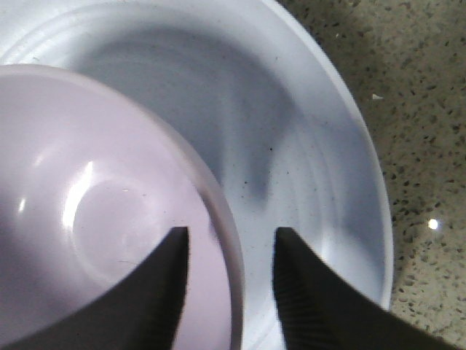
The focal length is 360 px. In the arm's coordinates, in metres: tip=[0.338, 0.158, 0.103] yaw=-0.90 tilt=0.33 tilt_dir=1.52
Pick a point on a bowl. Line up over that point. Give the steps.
Bowl: pixel (99, 176)
Spot straight below the gripper: (245, 231)
Error right in the image ≈ -0.065 m
Error up in the image ≈ 0.017 m
Image right, in the arm's axes = (cos(yaw), sin(yaw)) = (cos(-0.90), sin(-0.90)) = (0.622, -0.783)
Image up, in the arm's axes = (-sin(yaw), cos(yaw)) = (0.783, 0.622)
Move = error right × image right + error up × image up = -0.065 × (0.622, -0.783) + 0.017 × (0.783, 0.622) = (-0.027, 0.061) m
Goal = tip + move = (0.338, 0.158) + (-0.027, 0.061) = (0.311, 0.219) m
Distance to move = √((-0.027)² + 0.061²) = 0.067 m
Lined up before the move (within 0.02 m)? 0.067 ≥ 0.02, so no
